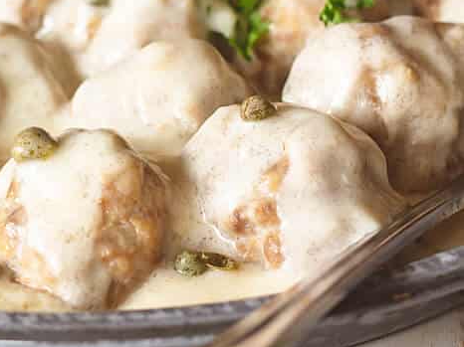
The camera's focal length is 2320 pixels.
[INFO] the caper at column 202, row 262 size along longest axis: 1.1 centimeters
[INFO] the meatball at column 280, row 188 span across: 3.9 centimeters
